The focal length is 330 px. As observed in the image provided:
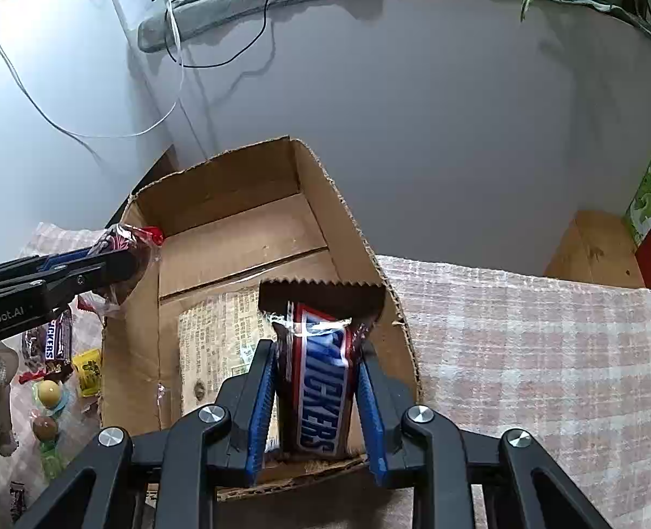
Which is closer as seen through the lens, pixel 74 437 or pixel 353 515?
pixel 353 515

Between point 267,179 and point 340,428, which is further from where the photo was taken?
point 267,179

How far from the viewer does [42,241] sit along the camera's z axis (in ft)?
1.16

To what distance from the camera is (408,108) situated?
53.9cm

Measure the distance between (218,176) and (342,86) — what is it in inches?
14.44

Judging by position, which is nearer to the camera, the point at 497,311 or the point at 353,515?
the point at 353,515

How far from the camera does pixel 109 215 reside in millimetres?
573

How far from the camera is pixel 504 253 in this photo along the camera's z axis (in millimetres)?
755

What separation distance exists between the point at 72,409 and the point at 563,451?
0.37 meters

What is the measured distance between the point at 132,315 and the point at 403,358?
189mm

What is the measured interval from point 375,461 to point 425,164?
2.081 ft

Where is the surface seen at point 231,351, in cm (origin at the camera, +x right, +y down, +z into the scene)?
(-5.4, 5.0, 18.4)

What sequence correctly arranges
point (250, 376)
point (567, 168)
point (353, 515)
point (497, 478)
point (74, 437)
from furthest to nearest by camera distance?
point (567, 168) → point (74, 437) → point (353, 515) → point (250, 376) → point (497, 478)

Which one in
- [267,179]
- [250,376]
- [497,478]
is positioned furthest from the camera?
[267,179]

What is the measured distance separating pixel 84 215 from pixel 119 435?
62.1 centimetres

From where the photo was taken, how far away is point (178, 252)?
0.29m

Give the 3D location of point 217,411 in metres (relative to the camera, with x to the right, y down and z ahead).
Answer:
(-0.027, 0.037, 0.075)

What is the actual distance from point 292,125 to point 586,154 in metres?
0.60

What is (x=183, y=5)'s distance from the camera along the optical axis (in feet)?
1.57

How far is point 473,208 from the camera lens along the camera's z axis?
2.218 feet

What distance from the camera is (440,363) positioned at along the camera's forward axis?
20.3cm

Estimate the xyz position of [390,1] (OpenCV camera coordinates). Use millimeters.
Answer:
(106, -406, 391)

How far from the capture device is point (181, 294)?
10.23 inches
